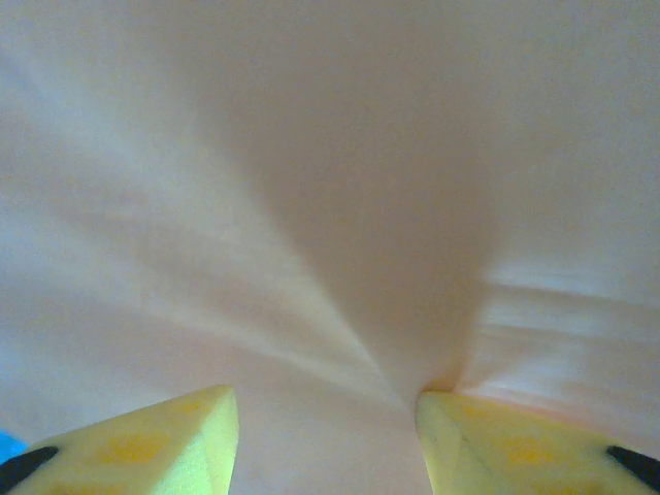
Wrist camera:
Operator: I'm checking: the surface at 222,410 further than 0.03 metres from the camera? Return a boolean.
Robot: true
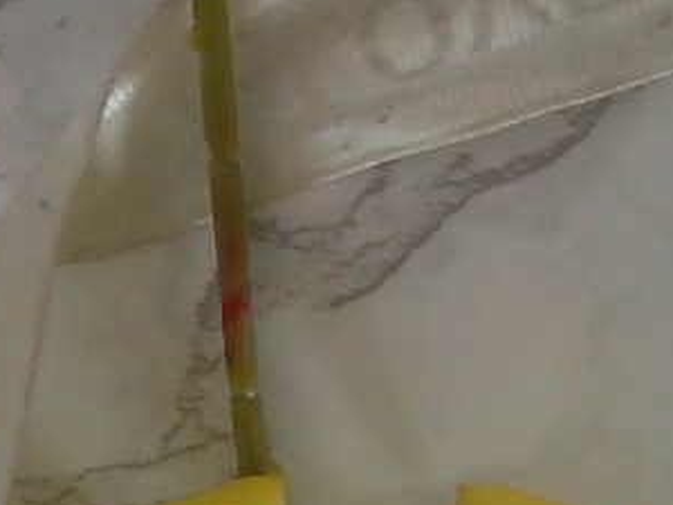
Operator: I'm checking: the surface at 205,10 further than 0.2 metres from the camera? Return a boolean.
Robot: false
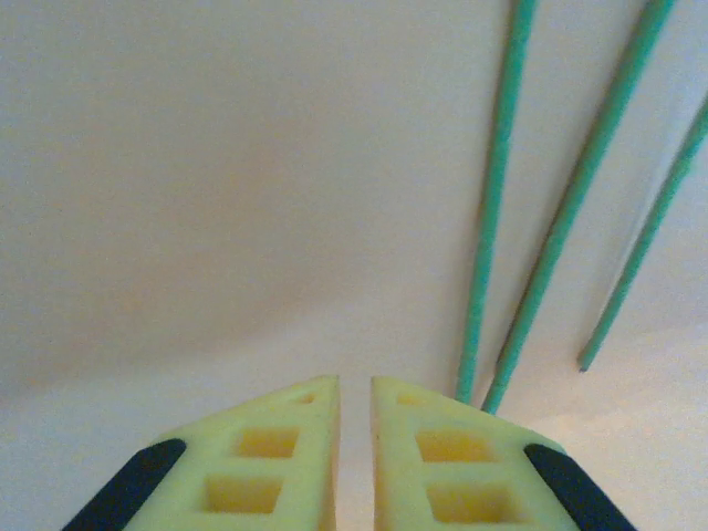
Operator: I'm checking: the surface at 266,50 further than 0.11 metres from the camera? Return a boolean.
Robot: false
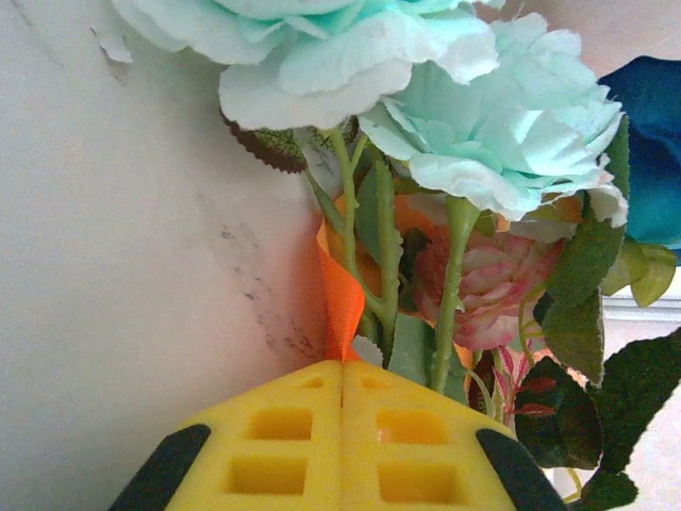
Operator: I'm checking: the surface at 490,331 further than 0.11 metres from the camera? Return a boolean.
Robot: true
